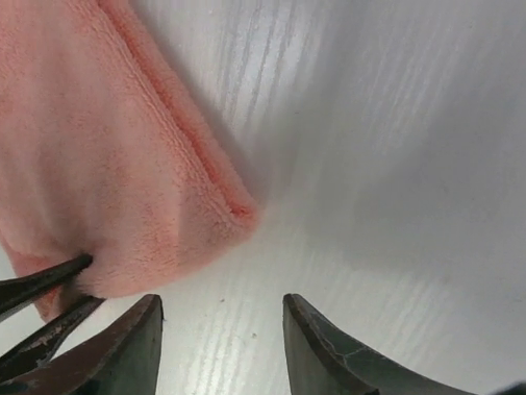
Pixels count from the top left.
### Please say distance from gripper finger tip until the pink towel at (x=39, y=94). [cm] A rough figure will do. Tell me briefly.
Looks like 11 centimeters.

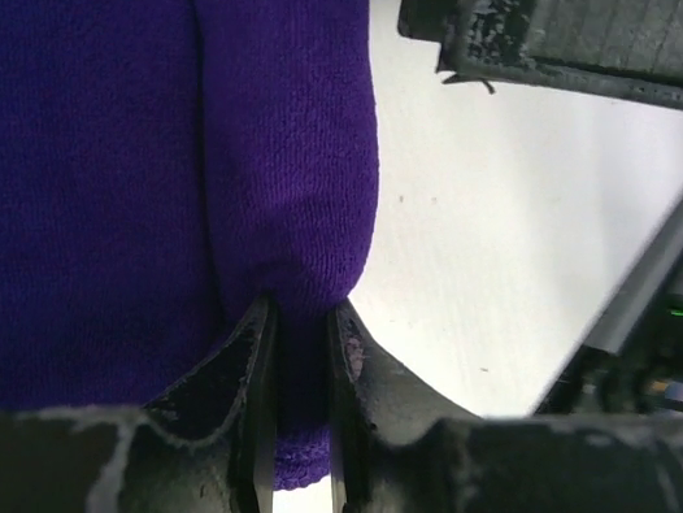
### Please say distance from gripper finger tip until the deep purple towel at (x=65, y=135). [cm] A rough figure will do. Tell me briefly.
Looks like 7 centimeters.

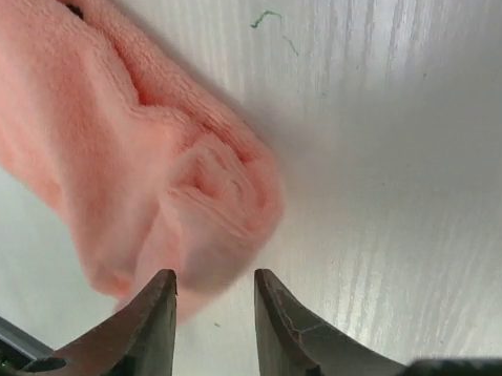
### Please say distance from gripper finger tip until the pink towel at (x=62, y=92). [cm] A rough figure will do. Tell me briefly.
Looks like 10 centimeters.

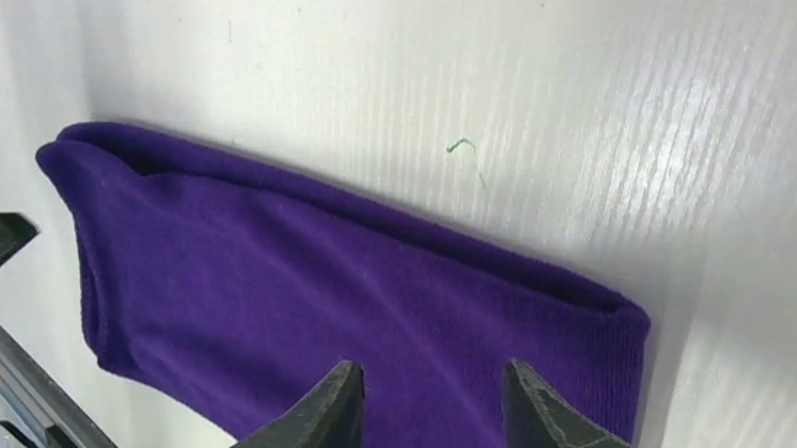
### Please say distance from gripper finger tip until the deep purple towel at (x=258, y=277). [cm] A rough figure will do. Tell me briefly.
Looks like 14 centimeters.

